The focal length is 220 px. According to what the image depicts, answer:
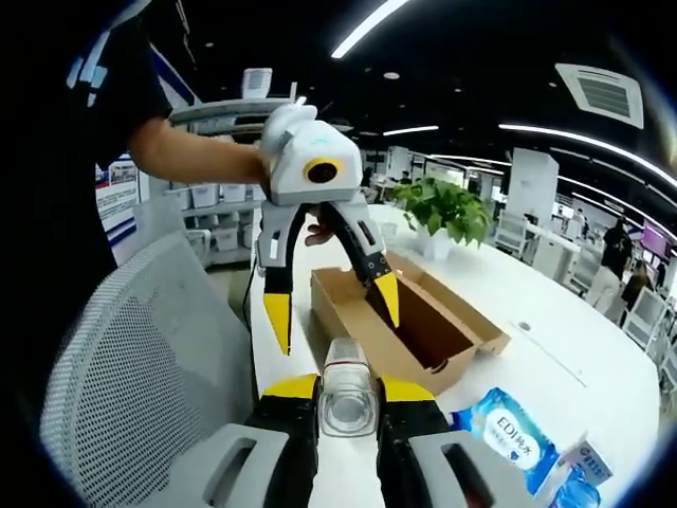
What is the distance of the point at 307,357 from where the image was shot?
1.136ft

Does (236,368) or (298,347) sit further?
(298,347)

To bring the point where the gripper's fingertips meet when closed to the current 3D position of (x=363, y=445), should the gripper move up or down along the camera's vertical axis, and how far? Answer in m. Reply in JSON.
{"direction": "down", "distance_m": 0.156}

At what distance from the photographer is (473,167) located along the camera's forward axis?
499.3 cm

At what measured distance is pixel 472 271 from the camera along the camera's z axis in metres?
0.730

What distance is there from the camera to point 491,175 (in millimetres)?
4677

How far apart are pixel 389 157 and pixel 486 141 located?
2741mm

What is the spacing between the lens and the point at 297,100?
3.245 m

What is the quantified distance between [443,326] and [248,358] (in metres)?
0.325

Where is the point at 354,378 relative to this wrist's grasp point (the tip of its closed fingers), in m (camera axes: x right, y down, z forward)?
(-0.008, -0.002, -0.023)

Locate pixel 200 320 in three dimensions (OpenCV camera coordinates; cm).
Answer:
(-19.5, 6.4, 24.5)

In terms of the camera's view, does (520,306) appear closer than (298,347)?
No

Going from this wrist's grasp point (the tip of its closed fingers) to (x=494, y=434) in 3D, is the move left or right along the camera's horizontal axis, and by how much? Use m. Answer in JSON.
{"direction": "right", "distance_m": 0.171}

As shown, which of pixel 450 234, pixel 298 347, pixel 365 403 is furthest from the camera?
pixel 450 234

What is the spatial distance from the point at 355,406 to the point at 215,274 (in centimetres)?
247.2

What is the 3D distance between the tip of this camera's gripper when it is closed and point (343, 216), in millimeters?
129

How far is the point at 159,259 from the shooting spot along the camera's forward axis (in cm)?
19.5

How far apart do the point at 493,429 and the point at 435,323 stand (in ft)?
0.642

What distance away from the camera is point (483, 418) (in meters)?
0.203

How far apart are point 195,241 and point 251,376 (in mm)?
1546

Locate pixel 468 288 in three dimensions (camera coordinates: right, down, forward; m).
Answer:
(0.360, 0.050, 0.606)

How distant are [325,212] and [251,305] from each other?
347 mm

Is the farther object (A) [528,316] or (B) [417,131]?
(B) [417,131]

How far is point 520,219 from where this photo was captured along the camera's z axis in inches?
96.55

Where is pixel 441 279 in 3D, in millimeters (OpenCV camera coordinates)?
(287, 25, 649)

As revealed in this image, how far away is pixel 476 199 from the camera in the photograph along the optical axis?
674mm

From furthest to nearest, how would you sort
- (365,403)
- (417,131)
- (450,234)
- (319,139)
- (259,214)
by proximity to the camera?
(417,131), (259,214), (450,234), (319,139), (365,403)
